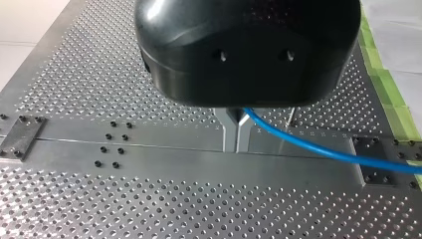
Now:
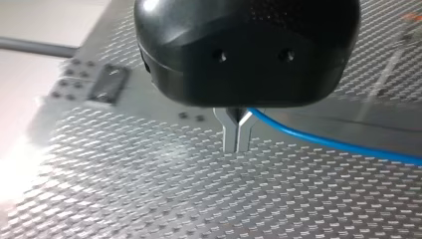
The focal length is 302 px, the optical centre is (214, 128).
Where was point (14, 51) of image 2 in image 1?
out of view
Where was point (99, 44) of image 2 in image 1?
[16, 95]
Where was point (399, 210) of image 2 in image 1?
out of view
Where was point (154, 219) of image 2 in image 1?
out of view
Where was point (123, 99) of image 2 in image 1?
[36, 152]
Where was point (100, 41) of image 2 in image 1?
[17, 92]
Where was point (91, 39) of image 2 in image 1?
[8, 90]
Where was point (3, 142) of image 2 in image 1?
out of view
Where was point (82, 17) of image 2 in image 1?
[3, 67]
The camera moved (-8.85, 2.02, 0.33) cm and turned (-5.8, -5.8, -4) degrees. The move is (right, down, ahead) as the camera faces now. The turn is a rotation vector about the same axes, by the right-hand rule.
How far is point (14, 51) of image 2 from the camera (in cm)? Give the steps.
In image 1: out of view, so can't triangulate
Depth ≈ 67.6 cm
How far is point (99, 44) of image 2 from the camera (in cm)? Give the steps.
In image 1: (16, 95)
Lens distortion: small
Without the rotation = (16, 95) rotated by (5.8, 5.8, 4) degrees = (58, 54)
Parallax in x = 58 - 99 = -41 px
Pixels from centre = 58 - 214 = -156 px
Depth = (focal length * move right - pixels from centre * move ahead) / parallax = (302 * (-8.85) - (-156) * 0.33) / (-41) = (-2672.7 - (-51.48)) / (-41) = -2621.22 / (-41) = 63.9 cm
